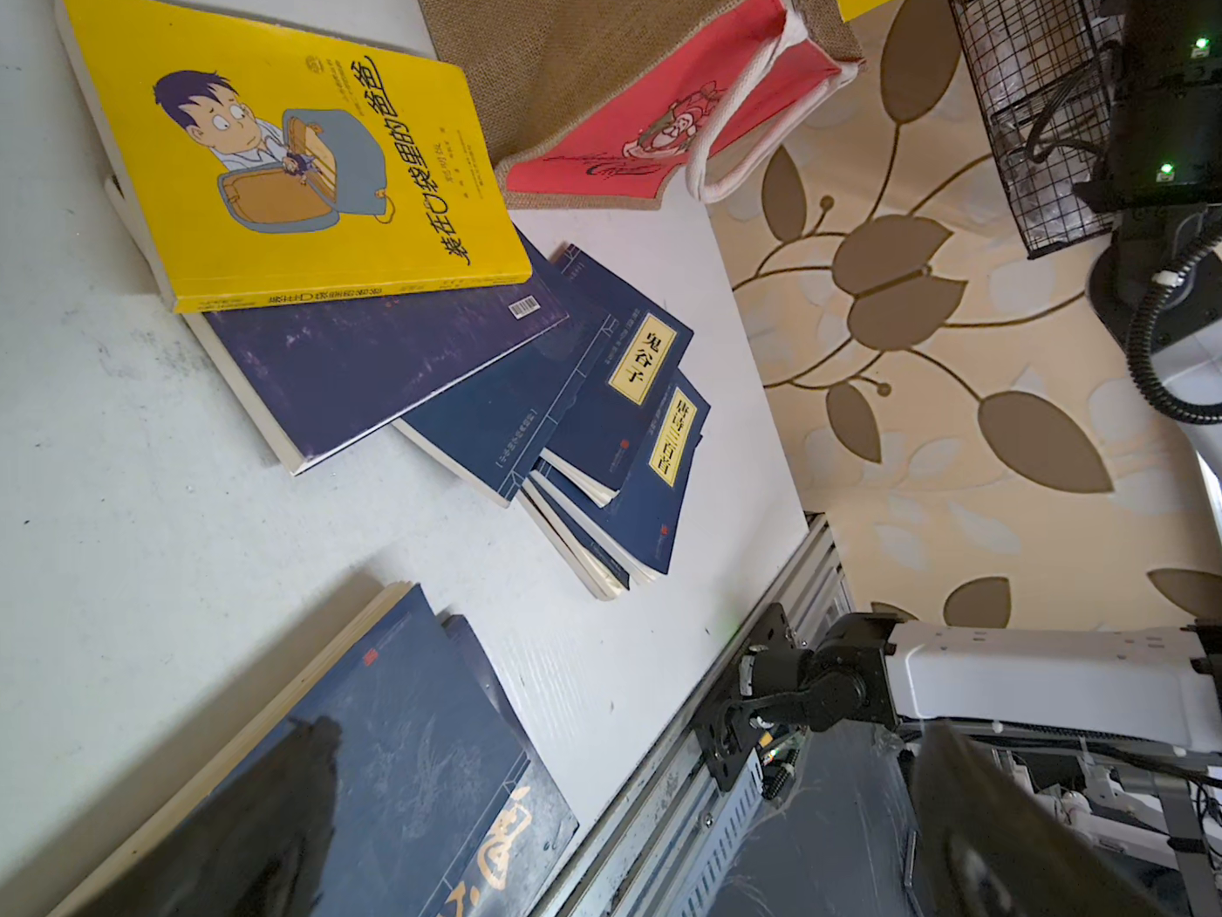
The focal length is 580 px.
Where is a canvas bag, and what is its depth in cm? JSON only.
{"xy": [625, 39], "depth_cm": 37.2}
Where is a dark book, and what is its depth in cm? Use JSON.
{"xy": [486, 424], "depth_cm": 36.3}
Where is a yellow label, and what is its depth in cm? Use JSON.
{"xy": [638, 370], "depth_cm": 46.5}
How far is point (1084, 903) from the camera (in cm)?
6.1
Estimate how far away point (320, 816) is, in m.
0.089
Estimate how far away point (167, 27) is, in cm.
28.1
